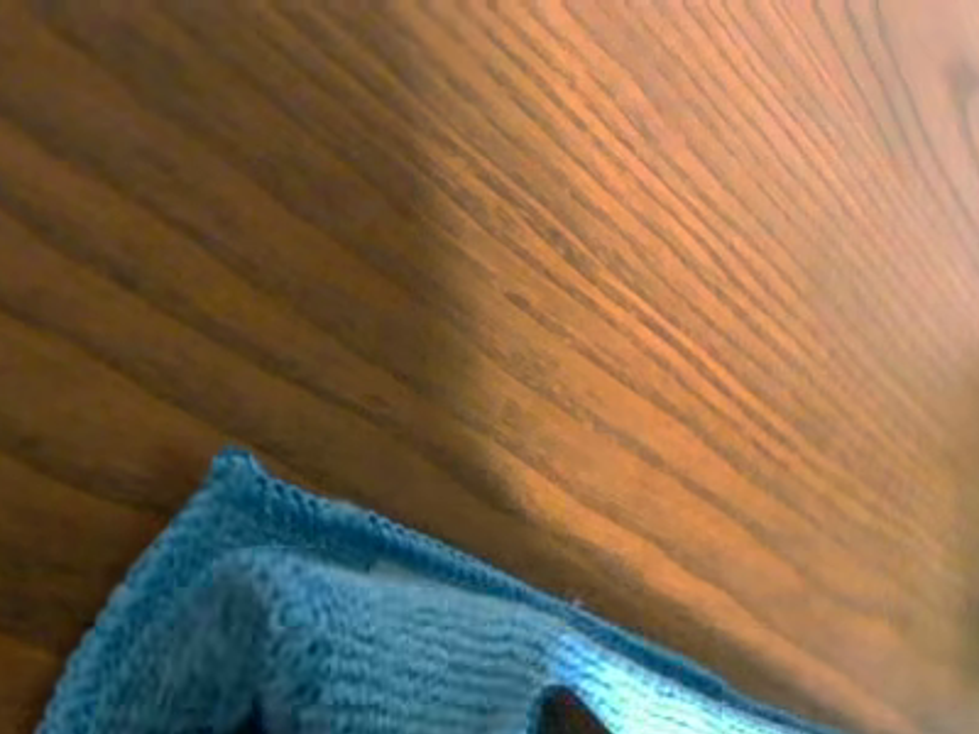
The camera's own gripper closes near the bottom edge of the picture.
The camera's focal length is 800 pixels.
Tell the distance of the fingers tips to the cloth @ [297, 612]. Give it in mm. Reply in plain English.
Something like 22mm.
